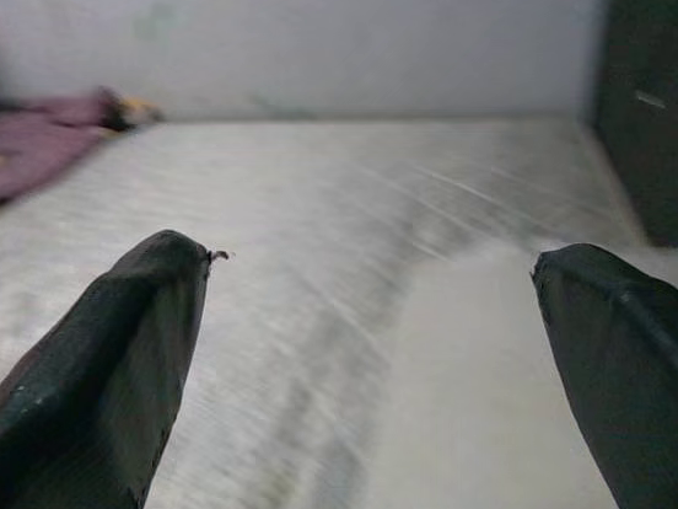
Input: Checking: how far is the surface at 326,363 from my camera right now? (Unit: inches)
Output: 23.0 inches
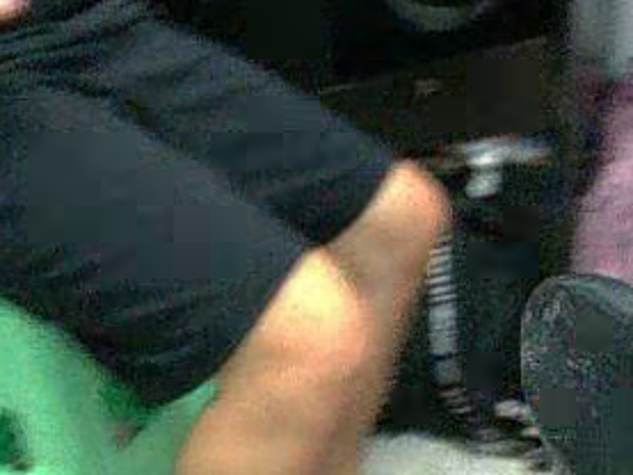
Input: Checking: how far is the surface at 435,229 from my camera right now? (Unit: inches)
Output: 38.2 inches
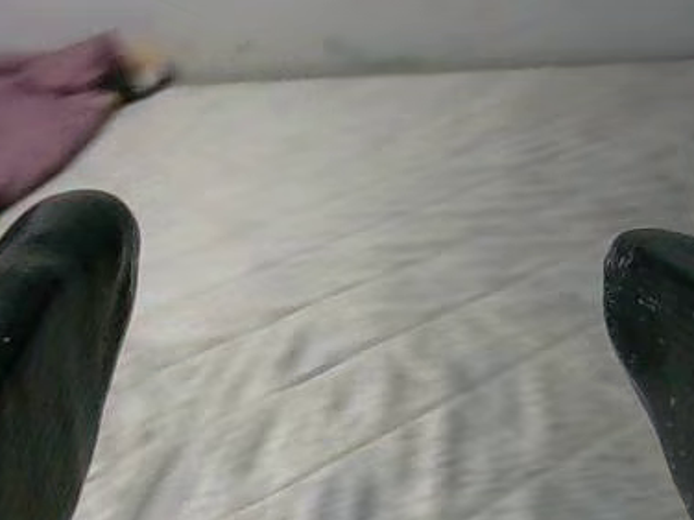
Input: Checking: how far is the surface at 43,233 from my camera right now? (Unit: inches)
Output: 3.3 inches
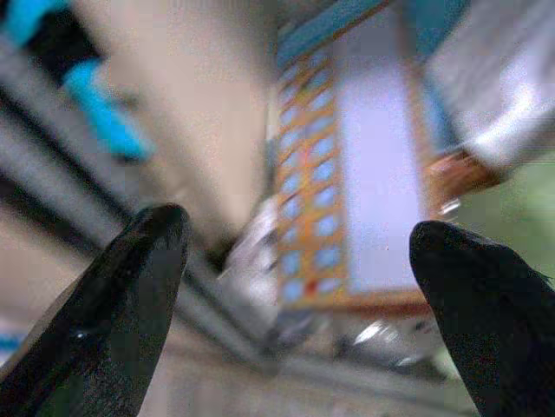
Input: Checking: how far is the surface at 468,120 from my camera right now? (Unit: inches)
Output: 14.2 inches
